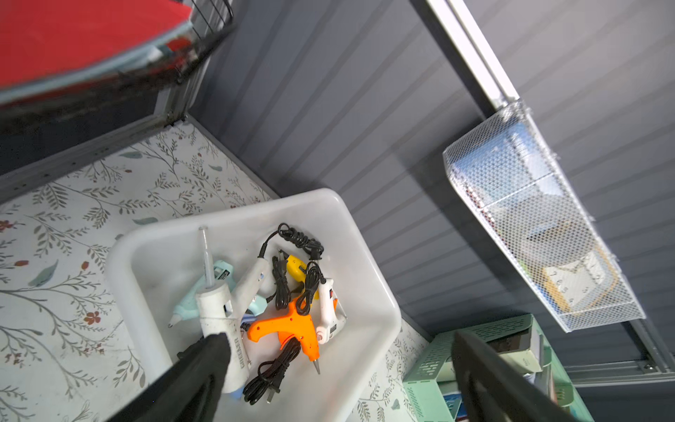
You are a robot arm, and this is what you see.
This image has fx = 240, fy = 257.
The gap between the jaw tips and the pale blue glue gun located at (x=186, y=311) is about thirteen inches.
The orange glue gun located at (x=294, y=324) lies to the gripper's left.
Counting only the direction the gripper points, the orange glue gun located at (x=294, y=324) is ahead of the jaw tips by nine inches.
